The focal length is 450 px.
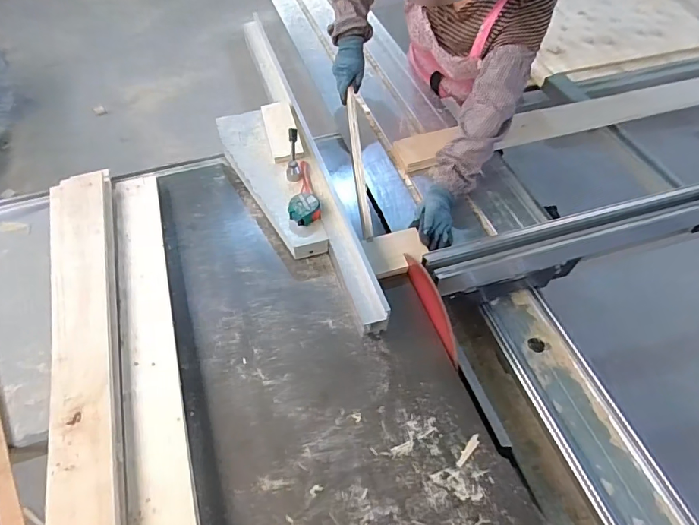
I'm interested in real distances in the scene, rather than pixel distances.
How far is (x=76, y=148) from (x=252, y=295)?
5.658ft

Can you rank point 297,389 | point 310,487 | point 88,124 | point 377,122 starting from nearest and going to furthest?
point 310,487 < point 297,389 < point 377,122 < point 88,124

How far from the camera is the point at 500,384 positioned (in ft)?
3.228

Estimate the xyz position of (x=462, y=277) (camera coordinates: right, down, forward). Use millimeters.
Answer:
(255, 34, 1045)

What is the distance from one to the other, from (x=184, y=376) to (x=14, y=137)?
70.90 inches

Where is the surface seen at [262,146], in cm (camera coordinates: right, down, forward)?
(-20.5, -27.3, 104.8)

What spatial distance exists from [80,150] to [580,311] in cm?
235.8

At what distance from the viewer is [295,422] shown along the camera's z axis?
2.423ft

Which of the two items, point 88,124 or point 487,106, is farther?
point 88,124

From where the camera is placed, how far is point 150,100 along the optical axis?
2.305 meters

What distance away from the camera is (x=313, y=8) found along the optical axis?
1.507 metres

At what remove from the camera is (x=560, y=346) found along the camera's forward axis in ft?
3.122

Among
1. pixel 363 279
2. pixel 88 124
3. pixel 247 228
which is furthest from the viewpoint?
pixel 88 124

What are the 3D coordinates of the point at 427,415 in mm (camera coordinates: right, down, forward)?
(128, 254, 756)

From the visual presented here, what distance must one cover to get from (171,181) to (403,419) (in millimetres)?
728

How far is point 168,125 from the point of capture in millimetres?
2307

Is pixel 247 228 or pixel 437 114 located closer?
pixel 247 228

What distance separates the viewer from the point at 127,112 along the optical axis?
87.93 inches

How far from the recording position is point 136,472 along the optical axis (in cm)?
63.1

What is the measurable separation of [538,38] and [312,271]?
677mm

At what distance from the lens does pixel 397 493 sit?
682mm

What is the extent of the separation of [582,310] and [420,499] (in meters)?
1.539

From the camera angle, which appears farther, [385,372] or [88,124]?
[88,124]
